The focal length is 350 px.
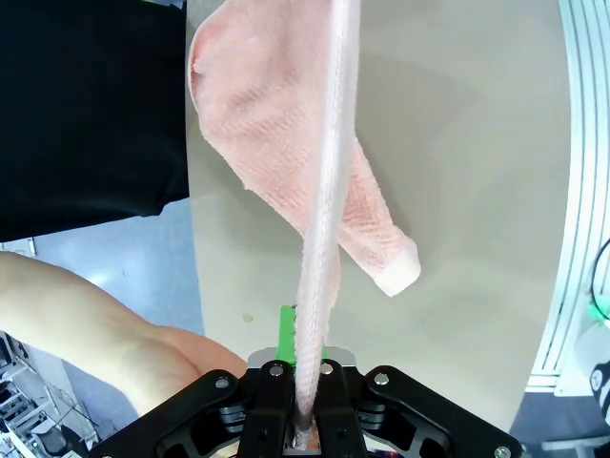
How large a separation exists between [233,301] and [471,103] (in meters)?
0.498

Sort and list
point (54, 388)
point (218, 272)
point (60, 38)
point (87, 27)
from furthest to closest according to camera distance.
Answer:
point (54, 388) > point (218, 272) > point (87, 27) > point (60, 38)

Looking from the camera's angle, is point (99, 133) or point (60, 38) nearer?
point (60, 38)

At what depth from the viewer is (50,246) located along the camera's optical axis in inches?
90.10

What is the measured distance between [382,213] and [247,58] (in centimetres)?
29.4

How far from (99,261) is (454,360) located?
7.418ft

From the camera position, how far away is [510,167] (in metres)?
0.401

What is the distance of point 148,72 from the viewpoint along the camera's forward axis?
1.568ft

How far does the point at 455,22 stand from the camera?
1.236ft

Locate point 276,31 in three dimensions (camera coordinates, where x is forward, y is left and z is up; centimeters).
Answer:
(45.5, 4.1, 30.4)

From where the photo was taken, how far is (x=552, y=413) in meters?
1.279

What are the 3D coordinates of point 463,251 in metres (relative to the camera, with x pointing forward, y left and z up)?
(0.449, -0.223, -0.023)

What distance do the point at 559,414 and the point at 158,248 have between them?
236.8cm

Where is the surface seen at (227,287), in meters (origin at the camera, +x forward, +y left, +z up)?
(0.600, 0.137, -0.094)

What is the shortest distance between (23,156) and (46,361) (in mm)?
3776

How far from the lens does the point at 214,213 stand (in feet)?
1.884

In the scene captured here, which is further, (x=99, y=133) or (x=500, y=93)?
(x=99, y=133)

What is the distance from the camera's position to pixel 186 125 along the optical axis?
0.557 m

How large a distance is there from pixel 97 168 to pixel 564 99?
67.1cm

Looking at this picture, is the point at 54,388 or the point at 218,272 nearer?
the point at 218,272

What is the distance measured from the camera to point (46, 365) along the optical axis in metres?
2.864

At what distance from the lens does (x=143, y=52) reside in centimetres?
45.9

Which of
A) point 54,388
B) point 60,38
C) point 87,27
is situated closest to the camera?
point 60,38
